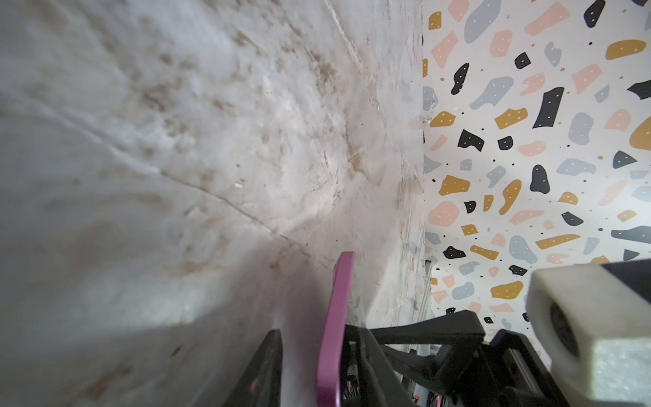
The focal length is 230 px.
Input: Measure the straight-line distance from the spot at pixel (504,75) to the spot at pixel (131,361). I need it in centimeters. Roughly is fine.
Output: Approximately 51 cm.
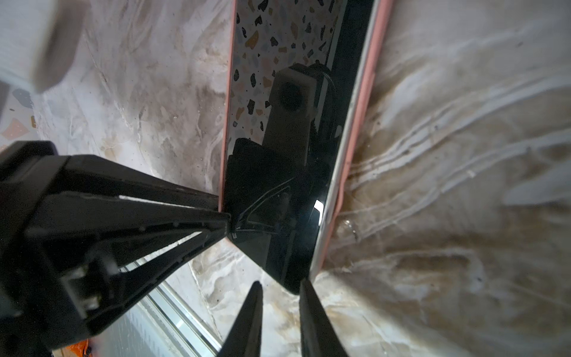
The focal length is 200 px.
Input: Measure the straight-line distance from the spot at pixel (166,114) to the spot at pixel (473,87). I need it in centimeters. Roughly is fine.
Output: Approximately 19 cm.
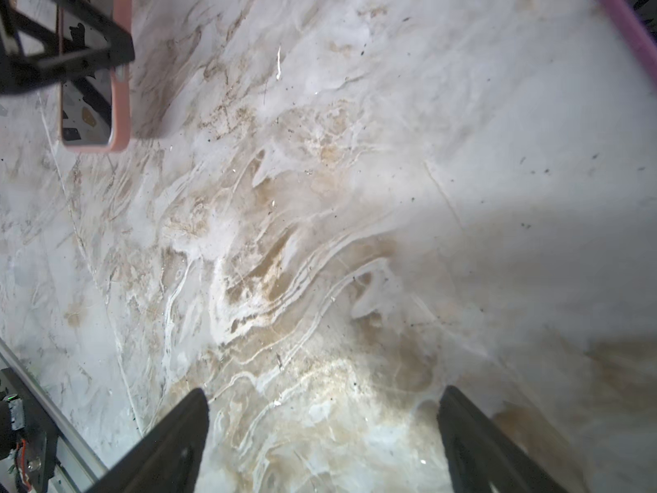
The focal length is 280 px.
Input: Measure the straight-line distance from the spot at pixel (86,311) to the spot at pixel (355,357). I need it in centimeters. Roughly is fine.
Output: Approximately 30 cm.
